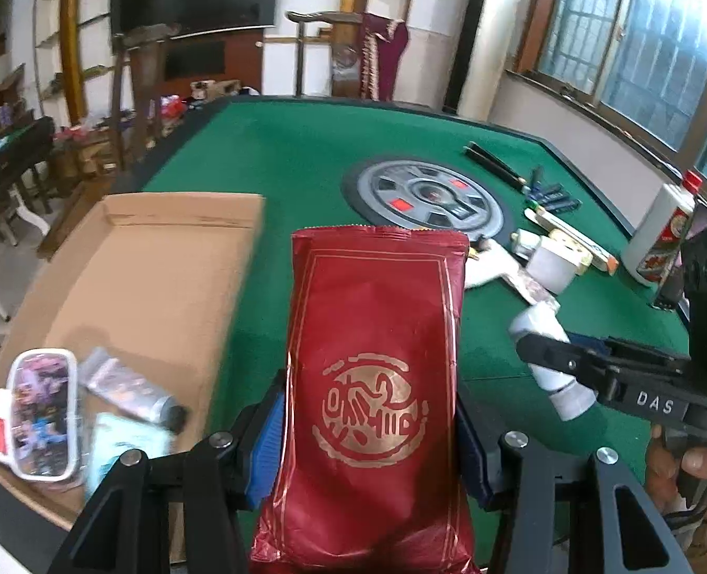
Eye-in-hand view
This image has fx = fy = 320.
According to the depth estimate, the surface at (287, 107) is 621 mm from the camera.
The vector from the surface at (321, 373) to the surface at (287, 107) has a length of 681 mm.
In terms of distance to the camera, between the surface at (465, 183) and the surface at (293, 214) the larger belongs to the surface at (465, 183).
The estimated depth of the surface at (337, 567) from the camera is 72 mm.
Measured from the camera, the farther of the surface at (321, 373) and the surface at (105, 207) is the surface at (105, 207).
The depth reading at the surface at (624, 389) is 106 mm.
